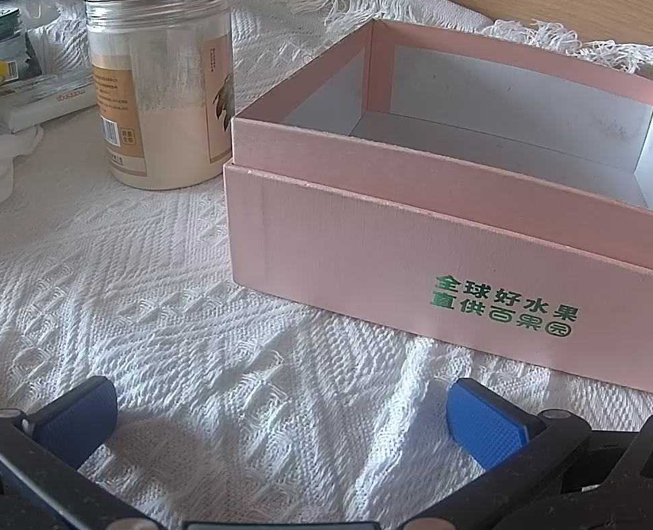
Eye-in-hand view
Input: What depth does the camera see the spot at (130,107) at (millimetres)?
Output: Around 215 millimetres.
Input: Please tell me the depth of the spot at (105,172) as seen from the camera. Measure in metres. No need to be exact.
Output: About 0.26 metres from the camera.
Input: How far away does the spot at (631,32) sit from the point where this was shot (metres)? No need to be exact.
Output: Depth: 0.28 metres.
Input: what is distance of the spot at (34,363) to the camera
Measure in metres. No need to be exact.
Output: About 0.15 metres.
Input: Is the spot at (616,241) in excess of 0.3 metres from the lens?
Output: Nope
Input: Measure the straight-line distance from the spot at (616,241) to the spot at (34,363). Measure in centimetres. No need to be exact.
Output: Best guess: 19 centimetres.
